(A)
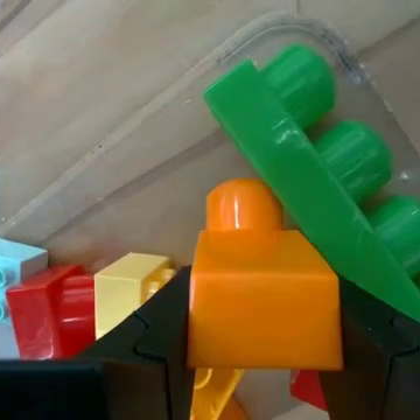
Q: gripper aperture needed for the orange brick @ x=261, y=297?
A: The width across the orange brick @ x=261, y=297 works out to 30 mm.
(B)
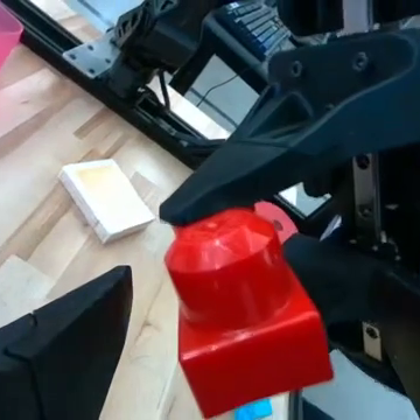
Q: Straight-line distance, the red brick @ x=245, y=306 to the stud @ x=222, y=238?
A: The real-world distance between the red brick @ x=245, y=306 and the stud @ x=222, y=238 is approximately 15 mm.
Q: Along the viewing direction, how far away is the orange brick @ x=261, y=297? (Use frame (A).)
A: As far as I can tell, the orange brick @ x=261, y=297 is 77 mm from the camera.
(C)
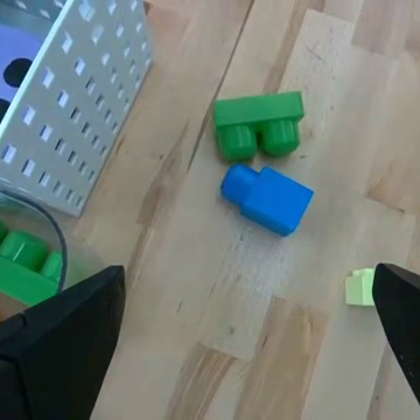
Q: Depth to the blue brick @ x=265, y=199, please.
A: The blue brick @ x=265, y=199 lies at roughly 251 mm from the camera.
